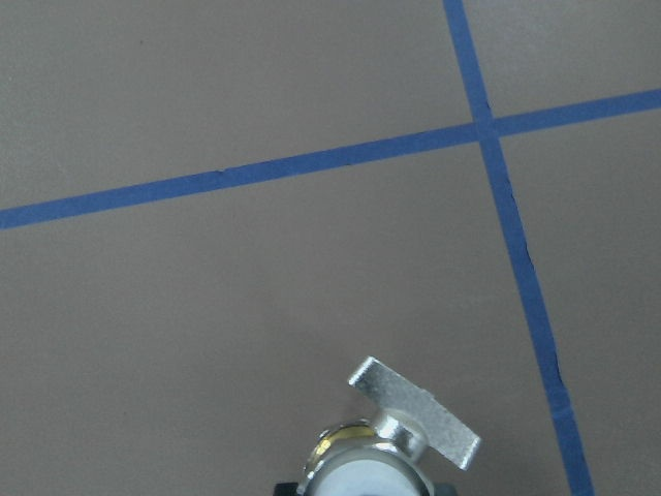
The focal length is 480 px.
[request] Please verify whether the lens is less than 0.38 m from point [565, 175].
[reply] yes
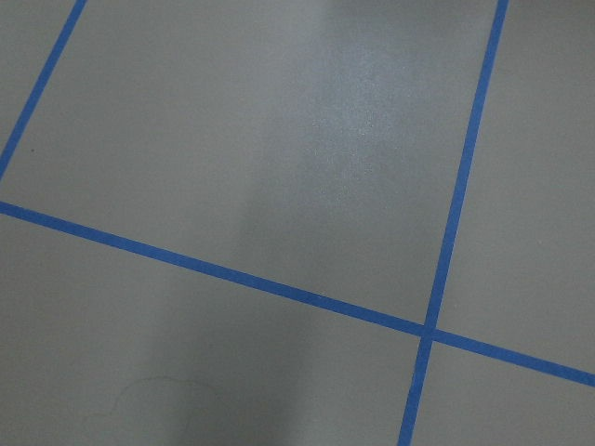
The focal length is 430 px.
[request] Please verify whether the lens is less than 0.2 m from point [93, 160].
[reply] no
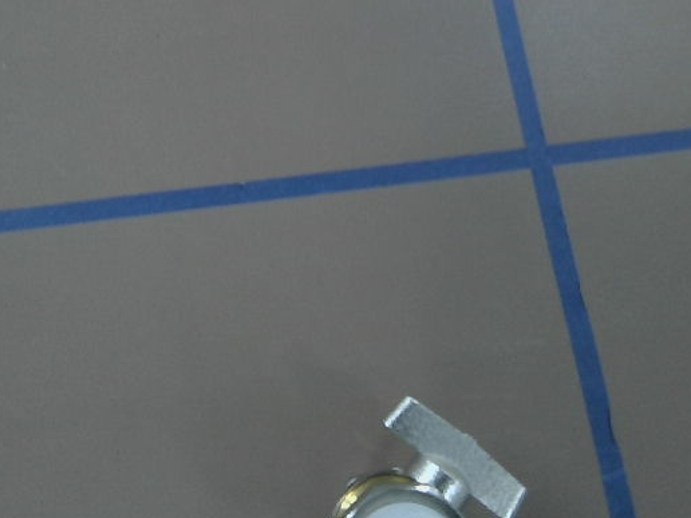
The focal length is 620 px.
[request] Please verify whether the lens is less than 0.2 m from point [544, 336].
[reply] no
